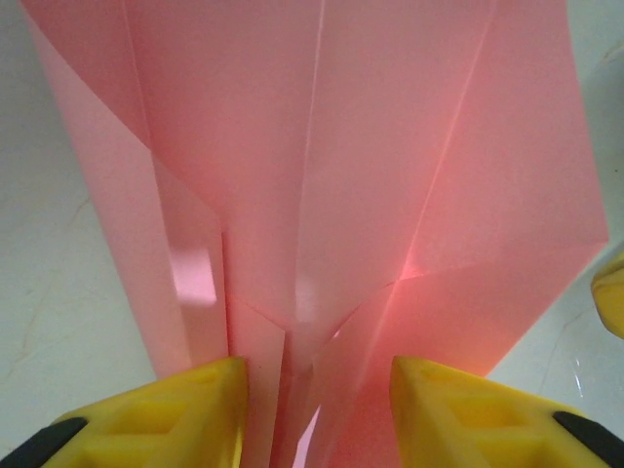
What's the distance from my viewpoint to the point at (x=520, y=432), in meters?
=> 0.059 meters
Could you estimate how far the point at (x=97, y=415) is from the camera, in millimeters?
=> 66 millimeters
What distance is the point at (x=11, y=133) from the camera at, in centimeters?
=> 10.1 centimeters
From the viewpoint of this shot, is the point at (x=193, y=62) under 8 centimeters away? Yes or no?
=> No
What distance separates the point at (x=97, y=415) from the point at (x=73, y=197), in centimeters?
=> 6.3 centimeters
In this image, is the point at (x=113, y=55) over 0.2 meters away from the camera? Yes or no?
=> No
